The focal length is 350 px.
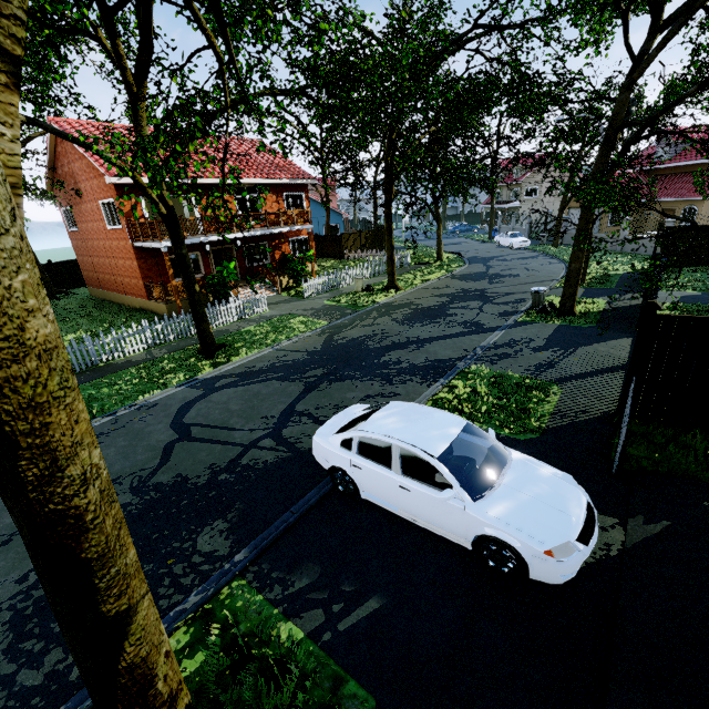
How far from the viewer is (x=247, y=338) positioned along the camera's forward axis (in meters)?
15.0

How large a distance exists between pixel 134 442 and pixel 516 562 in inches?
334

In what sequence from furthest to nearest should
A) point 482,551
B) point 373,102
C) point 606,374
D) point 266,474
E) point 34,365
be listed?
point 373,102
point 606,374
point 266,474
point 482,551
point 34,365

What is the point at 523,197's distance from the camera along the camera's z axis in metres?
48.9

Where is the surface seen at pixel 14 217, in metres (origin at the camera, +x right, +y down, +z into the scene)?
(-1.50, -0.60, 1.57)

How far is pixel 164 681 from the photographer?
254 cm

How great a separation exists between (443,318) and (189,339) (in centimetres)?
1116

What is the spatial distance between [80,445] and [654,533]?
6877 millimetres

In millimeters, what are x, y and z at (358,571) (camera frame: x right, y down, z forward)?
(56, 3122, 5109)

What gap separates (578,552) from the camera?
4.37m

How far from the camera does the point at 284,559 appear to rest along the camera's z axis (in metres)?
5.43

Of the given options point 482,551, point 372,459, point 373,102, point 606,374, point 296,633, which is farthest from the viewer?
point 373,102

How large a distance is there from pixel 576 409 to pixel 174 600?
880 centimetres

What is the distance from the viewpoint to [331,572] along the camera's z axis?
5141mm

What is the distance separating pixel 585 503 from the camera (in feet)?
16.0

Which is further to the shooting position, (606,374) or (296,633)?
(606,374)

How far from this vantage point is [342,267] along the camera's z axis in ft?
96.1

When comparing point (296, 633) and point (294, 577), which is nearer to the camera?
point (296, 633)

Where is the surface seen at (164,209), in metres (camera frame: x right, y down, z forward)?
(-6.16, -4.69, 11.50)

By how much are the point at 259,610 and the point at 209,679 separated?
0.87 metres

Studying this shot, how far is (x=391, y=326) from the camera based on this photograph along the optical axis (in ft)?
50.6

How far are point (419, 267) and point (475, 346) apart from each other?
16546mm

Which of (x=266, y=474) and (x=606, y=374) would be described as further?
(x=606, y=374)
